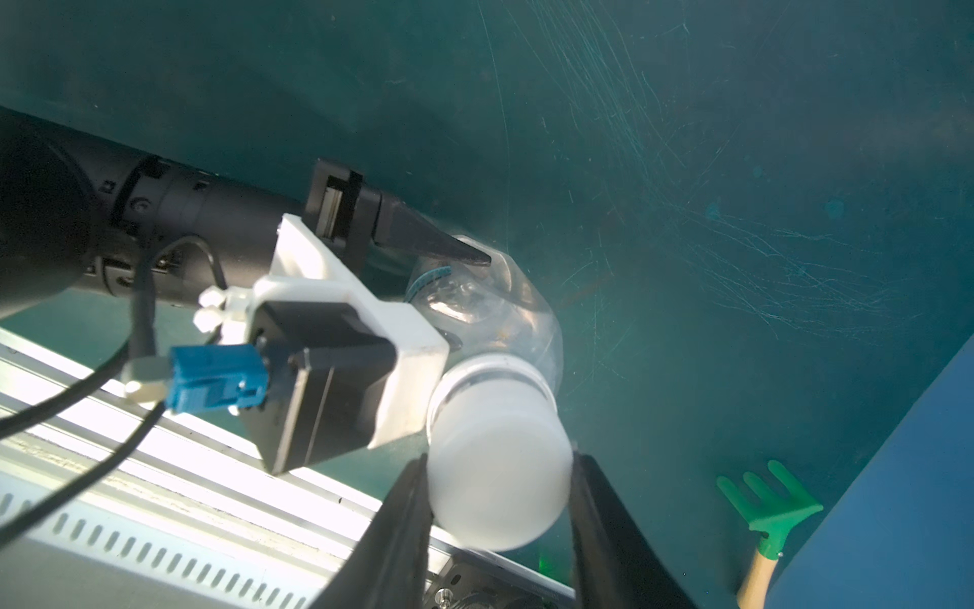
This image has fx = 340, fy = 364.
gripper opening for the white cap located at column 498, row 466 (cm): 4
